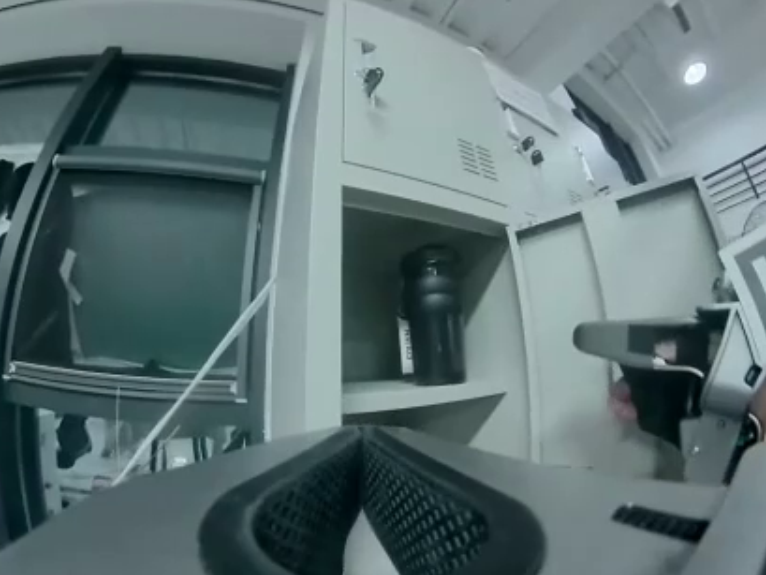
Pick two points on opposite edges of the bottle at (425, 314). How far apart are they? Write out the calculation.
True size ≈ 8.0 cm
Opposite edges: (403, 316), (461, 313)
Size in the image = √((461 - 403)² + (316 - 313)²) = 58 px
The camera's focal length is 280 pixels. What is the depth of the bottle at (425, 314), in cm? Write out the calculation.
Depth = focal length · true size / size in the image = 280 · 8.0 / 58 = 38.6 cm
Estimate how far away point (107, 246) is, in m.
0.904
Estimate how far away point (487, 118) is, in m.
0.450
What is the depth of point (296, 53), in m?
1.210
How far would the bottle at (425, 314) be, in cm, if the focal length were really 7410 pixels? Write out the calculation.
Depth = focal length · true size / size in the image = 7410 · 8.0 / 58 = 1022.1 cm
